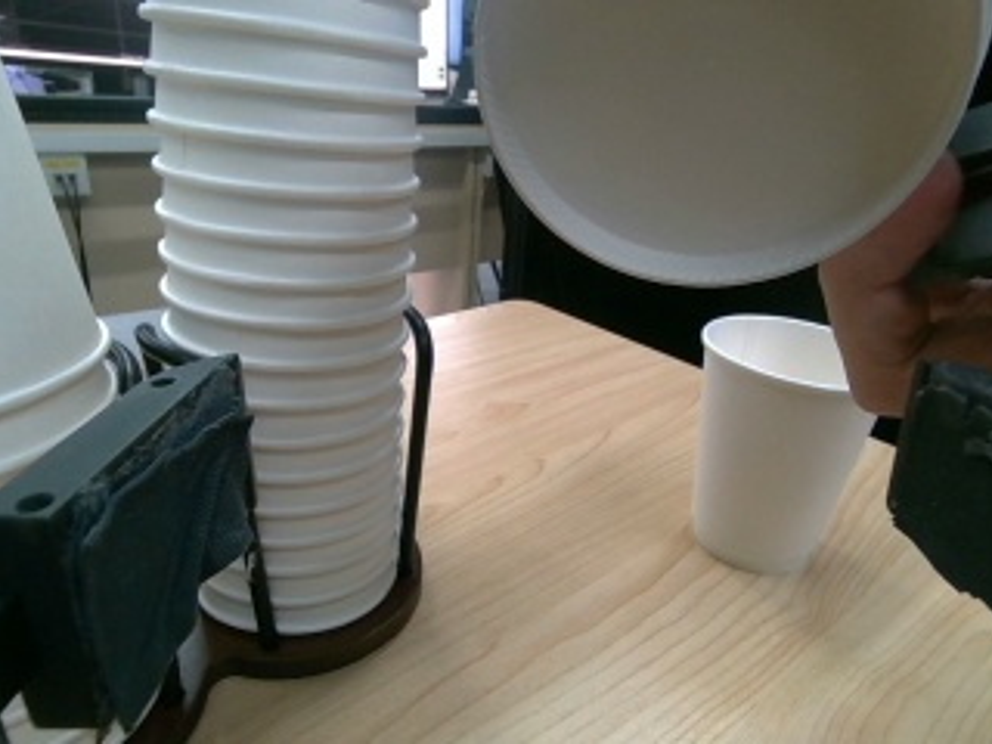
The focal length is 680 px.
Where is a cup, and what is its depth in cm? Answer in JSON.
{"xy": [782, 420], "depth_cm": 29.2}
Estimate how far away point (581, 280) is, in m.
1.599
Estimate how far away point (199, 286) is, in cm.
21.1
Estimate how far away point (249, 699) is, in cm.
24.9
